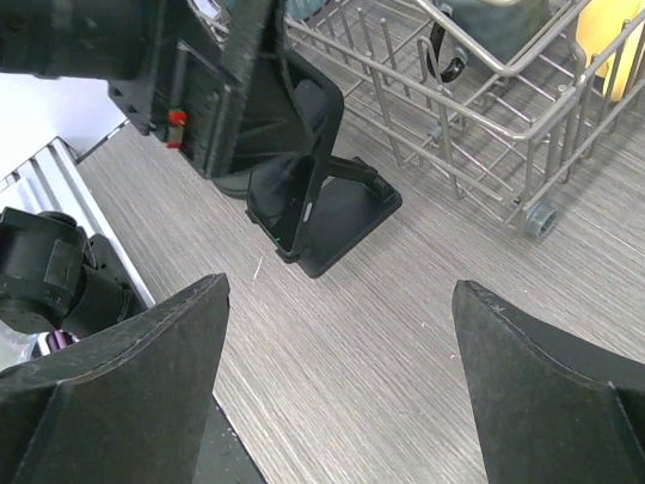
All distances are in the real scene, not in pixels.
Operator: Please give distance of point (400, 165) from point (579, 445).
Robot: 397 millimetres
Operator: camera to point (94, 317) distance pls
Robot: 439 millimetres
Operator: Please give distance of point (94, 317) from point (123, 163).
Robot: 228 millimetres
Operator: Report the depth value at point (547, 312).
Robot: 349 millimetres
